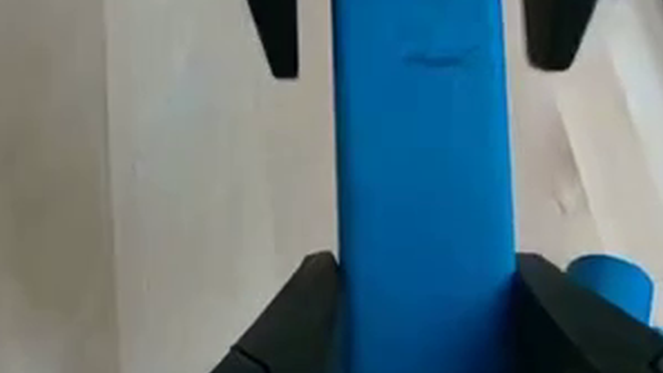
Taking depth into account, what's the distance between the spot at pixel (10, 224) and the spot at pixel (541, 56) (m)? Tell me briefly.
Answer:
approx 0.135 m
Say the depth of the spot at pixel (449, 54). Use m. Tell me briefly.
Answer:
Maybe 0.100 m.
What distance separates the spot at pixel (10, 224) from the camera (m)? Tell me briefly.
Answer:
0.181 m from the camera.
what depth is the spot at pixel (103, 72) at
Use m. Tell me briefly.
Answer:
Around 0.209 m.
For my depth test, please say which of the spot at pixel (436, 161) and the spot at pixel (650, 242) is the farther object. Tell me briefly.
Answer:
Probably the spot at pixel (650, 242).
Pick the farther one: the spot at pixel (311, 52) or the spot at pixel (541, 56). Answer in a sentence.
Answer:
The farther one is the spot at pixel (311, 52).
